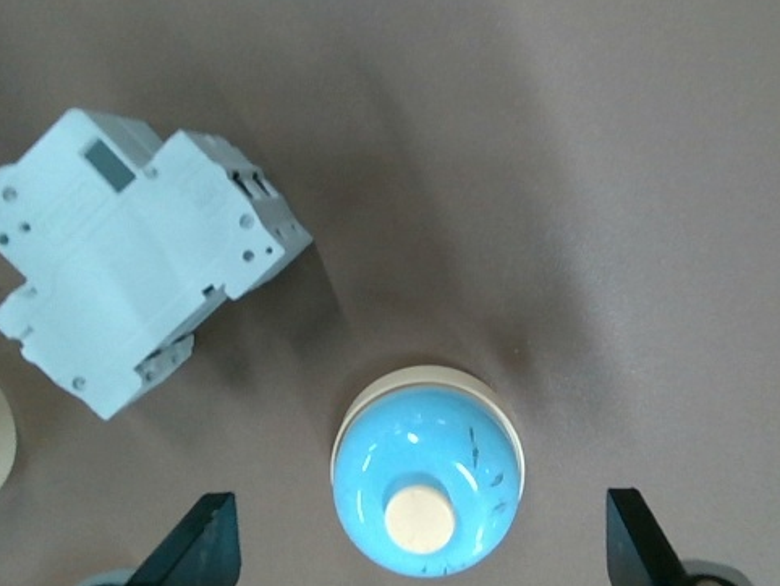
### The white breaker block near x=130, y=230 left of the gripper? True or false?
true

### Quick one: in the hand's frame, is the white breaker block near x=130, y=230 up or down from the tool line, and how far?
up: 70 mm

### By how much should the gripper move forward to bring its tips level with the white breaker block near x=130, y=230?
13 mm

